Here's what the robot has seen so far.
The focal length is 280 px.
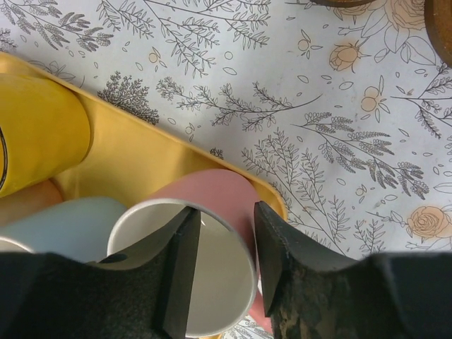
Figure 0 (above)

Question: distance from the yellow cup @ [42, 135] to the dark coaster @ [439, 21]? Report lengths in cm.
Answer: 27.1 centimeters

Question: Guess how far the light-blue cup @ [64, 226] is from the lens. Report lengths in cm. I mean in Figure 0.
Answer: 18.9 centimeters

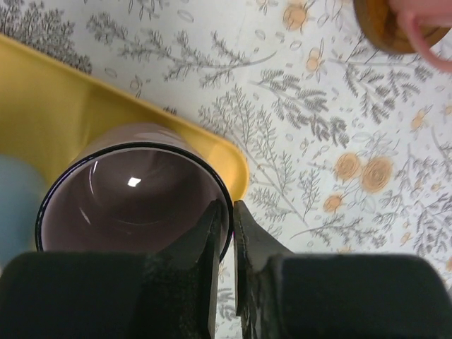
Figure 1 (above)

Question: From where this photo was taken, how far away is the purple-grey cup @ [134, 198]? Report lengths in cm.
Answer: 18.8 centimeters

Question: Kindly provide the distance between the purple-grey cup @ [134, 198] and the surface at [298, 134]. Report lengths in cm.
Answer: 14.5 centimeters

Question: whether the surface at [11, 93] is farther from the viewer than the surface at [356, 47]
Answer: No

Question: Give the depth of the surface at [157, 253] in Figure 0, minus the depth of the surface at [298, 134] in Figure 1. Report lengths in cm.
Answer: -16.3 centimeters

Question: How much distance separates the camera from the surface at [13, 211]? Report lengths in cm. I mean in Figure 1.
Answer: 14.2 centimeters

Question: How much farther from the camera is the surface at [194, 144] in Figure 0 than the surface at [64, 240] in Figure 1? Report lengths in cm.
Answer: 9.7 centimeters

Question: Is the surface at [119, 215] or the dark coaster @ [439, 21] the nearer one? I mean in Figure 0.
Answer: The dark coaster @ [439, 21]

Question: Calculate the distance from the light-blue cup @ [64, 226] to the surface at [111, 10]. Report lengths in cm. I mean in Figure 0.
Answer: 17.0 centimeters

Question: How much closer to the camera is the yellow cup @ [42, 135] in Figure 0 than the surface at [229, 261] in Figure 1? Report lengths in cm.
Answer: 7.0 centimeters

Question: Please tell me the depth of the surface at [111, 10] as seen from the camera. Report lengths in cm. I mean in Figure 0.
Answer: 21.9 centimeters

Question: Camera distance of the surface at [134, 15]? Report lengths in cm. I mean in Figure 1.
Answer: 17.6 centimeters

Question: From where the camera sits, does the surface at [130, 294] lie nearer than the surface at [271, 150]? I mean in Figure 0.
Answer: Yes

